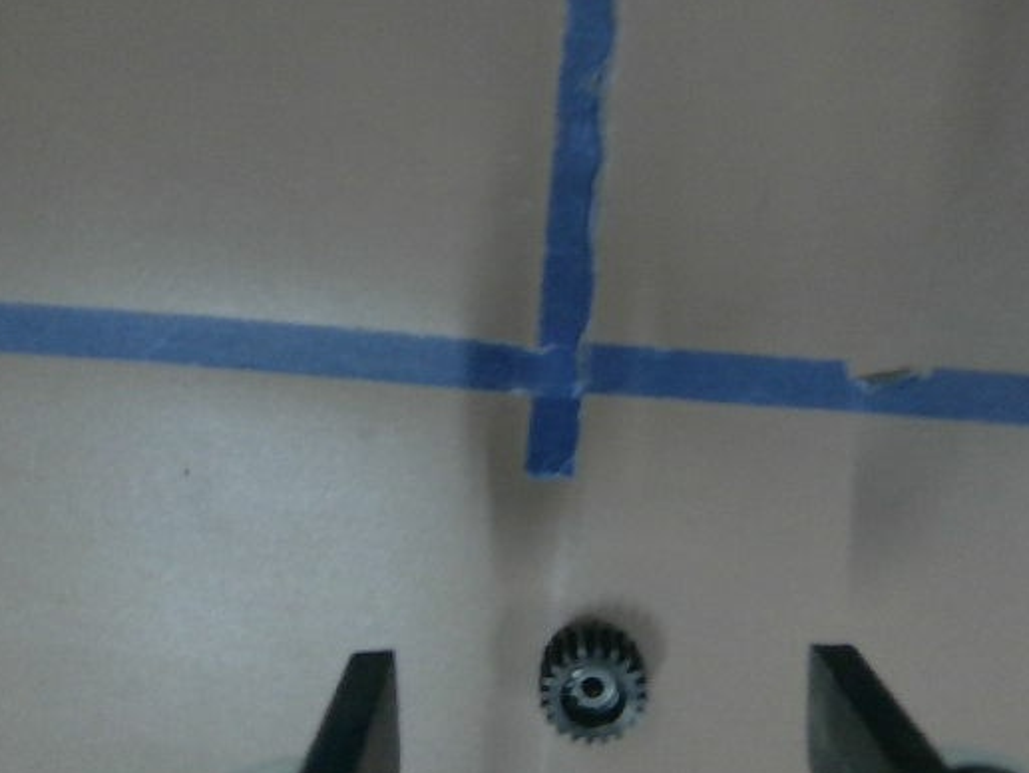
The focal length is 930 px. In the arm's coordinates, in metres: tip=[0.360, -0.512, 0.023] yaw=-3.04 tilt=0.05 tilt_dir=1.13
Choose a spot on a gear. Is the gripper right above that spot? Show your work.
Gear: at (592, 664)
Spot straight below the gripper: (593, 618)
Gap right in the picture ≈ -0.001 m
Gap up in the picture ≈ -0.008 m
Picture right, in the arm's axes = (cos(yaw), sin(yaw)) = (cos(-3.04), sin(-3.04)) = (-0.995, -0.101)
Picture up, in the arm's axes = (-sin(yaw), cos(yaw)) = (0.101, -0.995)
Move = gap right × picture right + gap up × picture up = -0.001 × (-0.995, -0.101) + (-0.008) × (0.101, -0.995) = (0.000, 0.008) m
Target = tip + move = (0.360, -0.512) + (0.000, 0.008) = (0.360, -0.504) m
Distance to move = √(0.000² + 0.008²) = 0.008 m
Lined up (within 0.02 m)? 0.008 < 0.02, so yes
